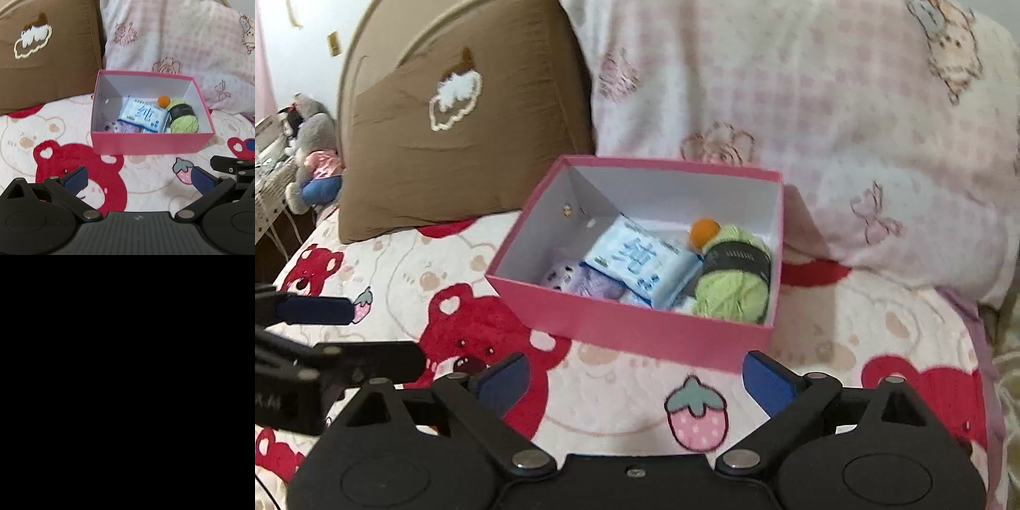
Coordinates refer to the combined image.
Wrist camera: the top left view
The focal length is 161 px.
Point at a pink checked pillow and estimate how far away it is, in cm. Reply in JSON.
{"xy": [179, 44], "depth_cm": 41.6}
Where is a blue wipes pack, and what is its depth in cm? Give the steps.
Pixel: (143, 116)
Opposite edges: (122, 107), (165, 125)
Size in the image = √((165 − 122)² + (125 − 107)²) = 47 px
Real size ≈ 12.6 cm
Distance from the camera = focal length × real size ÷ size in the image = 161 × 12.6 ÷ 47 = 43.2 cm
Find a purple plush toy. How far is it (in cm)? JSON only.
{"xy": [114, 127], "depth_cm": 40.0}
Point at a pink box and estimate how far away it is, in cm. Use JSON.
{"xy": [148, 145], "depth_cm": 36.5}
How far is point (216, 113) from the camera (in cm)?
52.5
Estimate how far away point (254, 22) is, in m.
0.353
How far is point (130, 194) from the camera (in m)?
0.346
